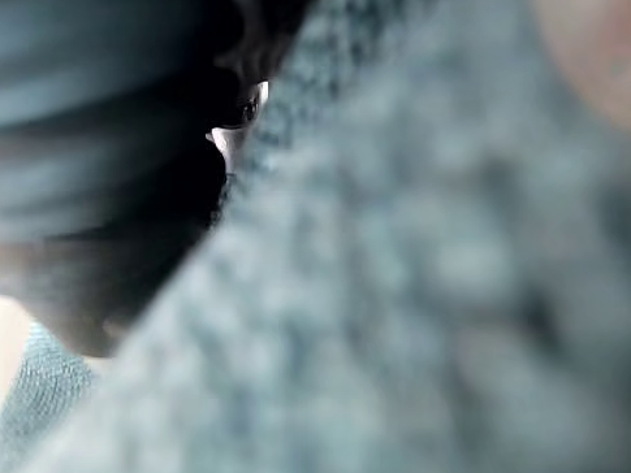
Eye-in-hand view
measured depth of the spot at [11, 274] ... 6.5 centimetres
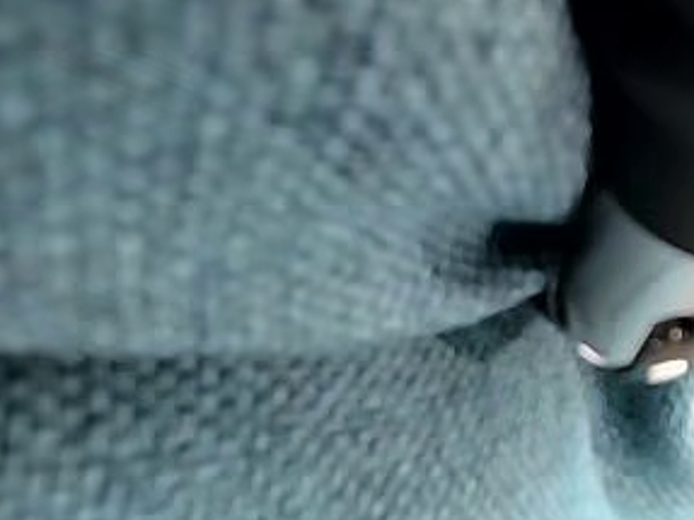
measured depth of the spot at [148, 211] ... 6.4 centimetres
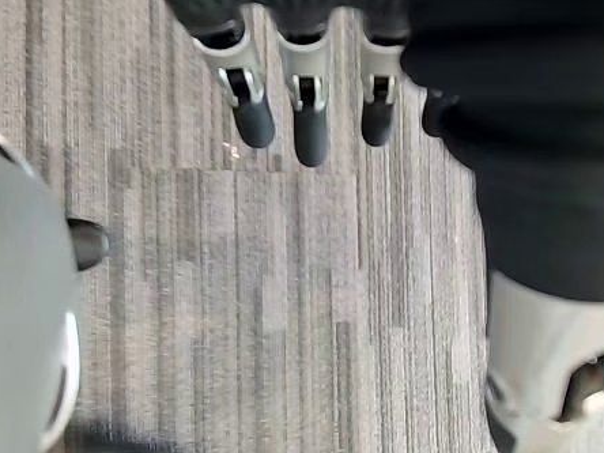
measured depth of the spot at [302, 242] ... 61.1 centimetres
